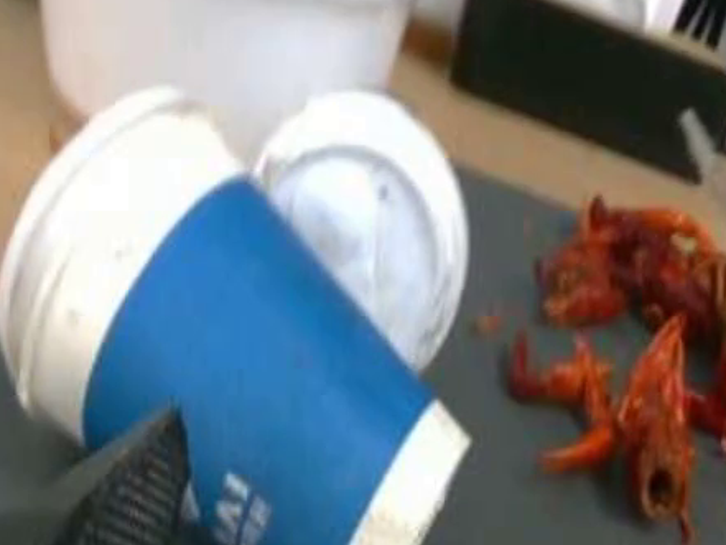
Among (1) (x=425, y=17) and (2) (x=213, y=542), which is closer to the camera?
(2) (x=213, y=542)

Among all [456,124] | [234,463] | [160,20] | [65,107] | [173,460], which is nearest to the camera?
[173,460]

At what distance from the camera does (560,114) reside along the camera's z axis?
25.70 inches

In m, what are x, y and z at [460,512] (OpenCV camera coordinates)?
(0.036, 0.067, 0.290)

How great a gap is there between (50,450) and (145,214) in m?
0.078

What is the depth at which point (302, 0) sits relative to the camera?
0.386 metres

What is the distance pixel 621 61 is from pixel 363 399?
0.478m

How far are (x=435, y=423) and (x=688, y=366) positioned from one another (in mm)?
229

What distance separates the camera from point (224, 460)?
0.223 m

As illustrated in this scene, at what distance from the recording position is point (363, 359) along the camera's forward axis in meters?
0.236

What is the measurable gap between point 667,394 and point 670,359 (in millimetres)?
14

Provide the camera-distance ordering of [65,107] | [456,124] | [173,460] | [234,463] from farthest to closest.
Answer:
[456,124]
[65,107]
[234,463]
[173,460]

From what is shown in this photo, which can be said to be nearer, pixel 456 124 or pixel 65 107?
pixel 65 107

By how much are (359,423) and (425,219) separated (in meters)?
0.081

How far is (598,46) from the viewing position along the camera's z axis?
2.065 ft

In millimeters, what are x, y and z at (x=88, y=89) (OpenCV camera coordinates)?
(-137, -68, 423)

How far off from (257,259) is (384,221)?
0.065 m

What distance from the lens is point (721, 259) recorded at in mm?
448

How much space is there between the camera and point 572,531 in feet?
0.976

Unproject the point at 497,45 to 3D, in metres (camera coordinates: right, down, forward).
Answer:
(0.109, -0.135, 0.640)

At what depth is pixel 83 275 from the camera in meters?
0.227

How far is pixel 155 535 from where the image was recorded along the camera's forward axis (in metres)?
0.111

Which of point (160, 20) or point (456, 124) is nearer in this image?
point (160, 20)
